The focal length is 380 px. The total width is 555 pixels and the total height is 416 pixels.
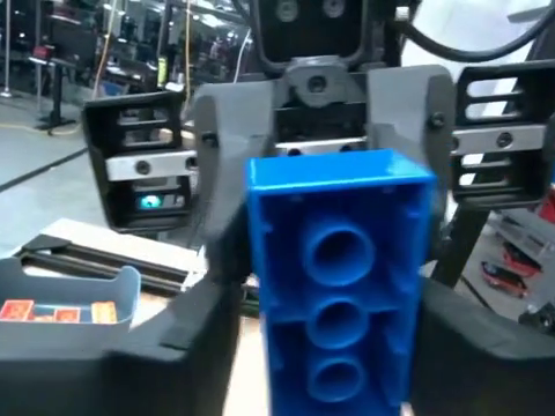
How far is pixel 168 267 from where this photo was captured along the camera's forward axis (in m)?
0.735

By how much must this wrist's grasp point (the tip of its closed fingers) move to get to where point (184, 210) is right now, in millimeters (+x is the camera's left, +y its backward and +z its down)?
(49, -52, -19)

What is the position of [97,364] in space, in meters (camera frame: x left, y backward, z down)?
(0.017, -0.035, 0.015)

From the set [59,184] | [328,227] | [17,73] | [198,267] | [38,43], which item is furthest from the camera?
[17,73]

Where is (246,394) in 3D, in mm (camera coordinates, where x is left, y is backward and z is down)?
(43, -518, 261)

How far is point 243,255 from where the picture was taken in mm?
93

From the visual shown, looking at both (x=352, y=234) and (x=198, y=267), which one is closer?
(x=352, y=234)

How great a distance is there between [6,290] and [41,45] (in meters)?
4.021

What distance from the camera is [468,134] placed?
0.469ft

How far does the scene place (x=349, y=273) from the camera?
2.80 inches

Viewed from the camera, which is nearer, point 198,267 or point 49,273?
point 49,273

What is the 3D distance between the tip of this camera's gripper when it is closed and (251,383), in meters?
0.492

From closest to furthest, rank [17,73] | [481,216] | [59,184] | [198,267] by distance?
[481,216], [198,267], [59,184], [17,73]

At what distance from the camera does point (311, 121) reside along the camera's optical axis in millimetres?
146

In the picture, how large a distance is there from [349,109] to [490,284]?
3498 mm

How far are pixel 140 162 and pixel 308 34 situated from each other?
0.280ft

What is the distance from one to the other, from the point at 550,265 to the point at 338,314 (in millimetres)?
3391

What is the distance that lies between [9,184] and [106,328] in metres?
2.946

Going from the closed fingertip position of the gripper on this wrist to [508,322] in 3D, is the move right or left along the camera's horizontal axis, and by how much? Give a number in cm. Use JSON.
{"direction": "right", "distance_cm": 3.3}

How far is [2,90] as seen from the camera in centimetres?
410.8

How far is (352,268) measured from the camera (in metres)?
0.071

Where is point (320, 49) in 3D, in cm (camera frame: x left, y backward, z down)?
(-1.8, -15.6, -6.6)

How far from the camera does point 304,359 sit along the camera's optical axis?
0.081m

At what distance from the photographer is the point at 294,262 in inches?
2.91

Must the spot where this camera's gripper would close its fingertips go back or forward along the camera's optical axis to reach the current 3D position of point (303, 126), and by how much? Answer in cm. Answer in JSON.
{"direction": "forward", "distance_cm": 3.7}

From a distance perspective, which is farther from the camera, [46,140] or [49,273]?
[46,140]

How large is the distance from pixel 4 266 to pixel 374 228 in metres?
0.623
